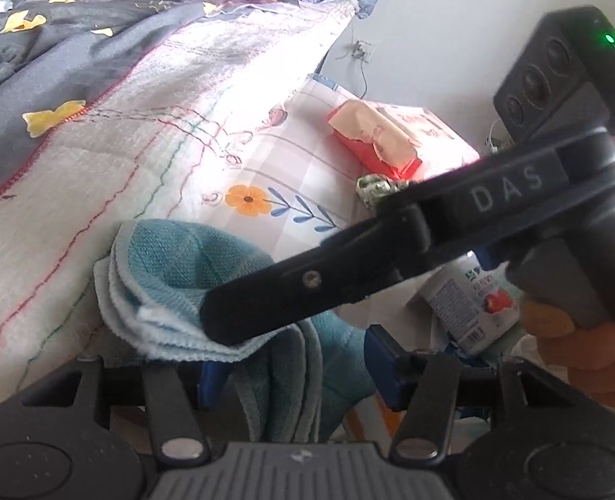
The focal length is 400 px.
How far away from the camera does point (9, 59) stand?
271 mm

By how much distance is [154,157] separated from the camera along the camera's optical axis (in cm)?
19.0

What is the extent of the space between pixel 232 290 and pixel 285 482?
63 millimetres

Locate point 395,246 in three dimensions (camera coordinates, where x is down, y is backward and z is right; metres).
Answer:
(-0.001, -0.098, 0.022)

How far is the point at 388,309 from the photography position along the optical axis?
269 millimetres

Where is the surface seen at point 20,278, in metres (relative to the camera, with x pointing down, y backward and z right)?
(0.011, -0.112, -0.100)

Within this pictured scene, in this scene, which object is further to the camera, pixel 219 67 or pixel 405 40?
pixel 405 40

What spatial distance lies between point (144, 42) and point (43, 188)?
32.4cm

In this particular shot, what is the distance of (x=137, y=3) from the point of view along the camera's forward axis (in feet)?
1.71

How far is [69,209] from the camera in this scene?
0.465 ft

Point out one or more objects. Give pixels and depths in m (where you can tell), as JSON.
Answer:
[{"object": "teal towel", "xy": [169, 282]}, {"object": "white quilted bedspread", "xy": [31, 208], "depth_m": 0.133}, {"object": "red tissue pack", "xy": [382, 133], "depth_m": 0.388}, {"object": "floral checked cloth", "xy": [297, 165], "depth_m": 0.352}]

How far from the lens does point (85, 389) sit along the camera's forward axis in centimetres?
7.6

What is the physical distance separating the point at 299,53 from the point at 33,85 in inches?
15.31

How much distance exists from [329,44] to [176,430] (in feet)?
2.73

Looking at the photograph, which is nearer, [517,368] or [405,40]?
[517,368]

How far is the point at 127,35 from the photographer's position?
1.210ft

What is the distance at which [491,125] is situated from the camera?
175.2 cm

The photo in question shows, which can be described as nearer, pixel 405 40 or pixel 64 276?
pixel 64 276
